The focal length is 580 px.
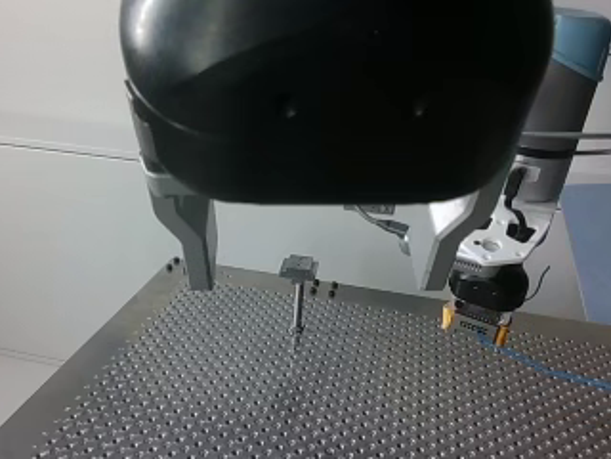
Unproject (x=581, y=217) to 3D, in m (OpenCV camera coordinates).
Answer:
(0.544, -0.024, 1.186)

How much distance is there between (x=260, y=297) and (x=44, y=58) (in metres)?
1.167

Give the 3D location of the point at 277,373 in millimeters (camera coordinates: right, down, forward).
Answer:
(-34, 175, 699)

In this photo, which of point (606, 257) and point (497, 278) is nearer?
point (497, 278)

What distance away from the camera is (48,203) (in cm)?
154.4

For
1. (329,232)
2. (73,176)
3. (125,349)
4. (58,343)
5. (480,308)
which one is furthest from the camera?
(58,343)

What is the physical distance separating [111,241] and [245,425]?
105.9 centimetres

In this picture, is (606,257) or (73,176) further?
(73,176)

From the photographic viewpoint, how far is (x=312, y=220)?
139.6cm

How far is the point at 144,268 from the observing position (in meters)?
1.560

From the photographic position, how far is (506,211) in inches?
19.93

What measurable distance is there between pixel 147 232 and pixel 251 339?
2.735 ft

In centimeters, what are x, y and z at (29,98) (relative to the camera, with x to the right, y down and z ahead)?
(-81.3, -38.6, 168.8)

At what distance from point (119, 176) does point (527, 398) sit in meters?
1.114

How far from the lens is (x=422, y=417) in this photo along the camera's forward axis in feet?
2.128

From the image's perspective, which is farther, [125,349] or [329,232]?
[329,232]

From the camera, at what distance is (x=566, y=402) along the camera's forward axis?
2.281 feet

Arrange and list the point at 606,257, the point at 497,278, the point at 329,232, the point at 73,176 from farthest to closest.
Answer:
1. the point at 73,176
2. the point at 329,232
3. the point at 606,257
4. the point at 497,278

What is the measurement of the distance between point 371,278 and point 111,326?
786 millimetres

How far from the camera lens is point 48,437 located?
57.0 cm

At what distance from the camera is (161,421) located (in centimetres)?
60.5

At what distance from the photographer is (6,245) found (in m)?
1.627

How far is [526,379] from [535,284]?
679mm
